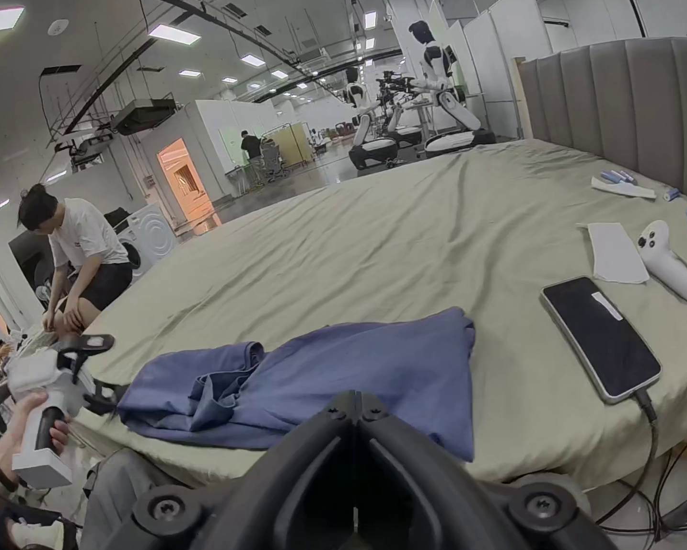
[request] what's the real distance the spot at pixel column 502, row 183 to the spot at pixel column 496, row 103
[reply] 3.63 meters.
[request] what's the real distance the spot at pixel column 172, row 75 to the spot at pixel column 345, row 46
[reply] 4.90 meters.
[request] what's the real distance the spot at pixel column 500, row 321 to the spot at pixel column 123, row 235
[reply] 3.25 meters.
[request] Between the spot at pixel column 502, row 183 and the spot at pixel column 345, row 46, how much farther out is the latter?
[reply] 5.37 meters.
[request] So how far away from us is the spot at pixel column 500, row 321 in this picture?
[reply] 0.25 meters.
[request] Where along the depth axis is the spot at pixel column 496, row 103, counting from the camera?
[reply] 2.90 meters.
[request] The spot at pixel column 123, row 235 is less than 1 meter from camera, true?
[reply] Nope.
[request] How far away from the viewer does the spot at pixel column 172, row 75 sit?
[reply] 5.25 meters.
